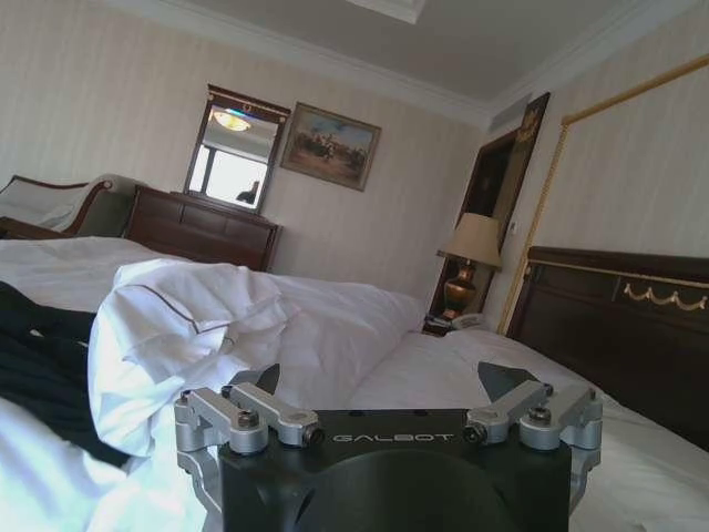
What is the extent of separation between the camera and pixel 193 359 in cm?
47.5

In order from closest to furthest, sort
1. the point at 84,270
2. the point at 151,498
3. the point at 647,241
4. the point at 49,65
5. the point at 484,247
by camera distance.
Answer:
the point at 151,498, the point at 84,270, the point at 647,241, the point at 484,247, the point at 49,65

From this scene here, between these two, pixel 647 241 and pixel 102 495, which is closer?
pixel 102 495

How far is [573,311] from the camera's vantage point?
73.49 inches

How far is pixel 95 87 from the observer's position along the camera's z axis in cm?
359.8

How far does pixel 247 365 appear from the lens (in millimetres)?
541

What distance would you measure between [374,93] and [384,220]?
3.602ft

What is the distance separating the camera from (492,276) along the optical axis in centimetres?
287.2

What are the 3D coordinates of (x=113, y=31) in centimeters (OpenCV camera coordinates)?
(-198.9, -196.5, 357.3)

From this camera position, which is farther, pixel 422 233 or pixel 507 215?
pixel 422 233

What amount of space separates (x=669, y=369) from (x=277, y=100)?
11.184 ft

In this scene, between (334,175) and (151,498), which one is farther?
(334,175)

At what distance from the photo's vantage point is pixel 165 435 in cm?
48.7

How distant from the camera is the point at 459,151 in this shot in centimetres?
390.8

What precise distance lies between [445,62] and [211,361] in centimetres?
339.4

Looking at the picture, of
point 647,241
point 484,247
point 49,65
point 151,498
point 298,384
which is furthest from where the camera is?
point 49,65

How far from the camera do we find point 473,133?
3903 mm

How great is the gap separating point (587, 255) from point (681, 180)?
0.439 metres

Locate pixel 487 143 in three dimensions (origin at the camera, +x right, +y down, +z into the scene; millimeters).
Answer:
(1138, -1097, 3762)

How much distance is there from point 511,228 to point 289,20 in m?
2.315

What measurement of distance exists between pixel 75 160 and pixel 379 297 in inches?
134.08

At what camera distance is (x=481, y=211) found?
370.1 cm

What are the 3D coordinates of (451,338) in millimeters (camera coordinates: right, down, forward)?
(453, 321, 2074)
